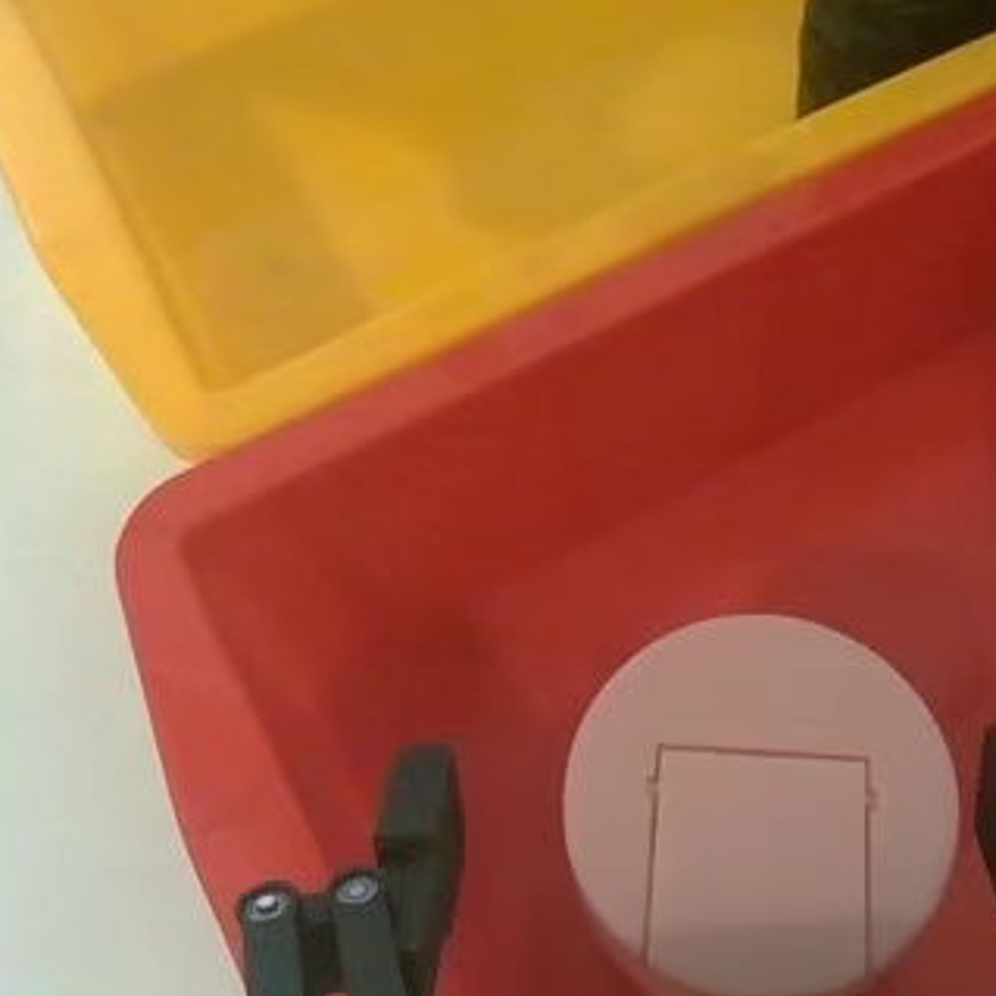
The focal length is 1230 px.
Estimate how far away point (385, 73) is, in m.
0.319
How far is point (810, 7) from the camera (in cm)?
25.6
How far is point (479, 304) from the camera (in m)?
0.202
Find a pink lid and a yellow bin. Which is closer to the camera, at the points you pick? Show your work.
Pink lid: at (760, 769), depth: about 15.2 cm
Yellow bin: at (335, 73), depth: about 31.9 cm
Compare the depths: 15.2 < 31.9
Answer: pink lid
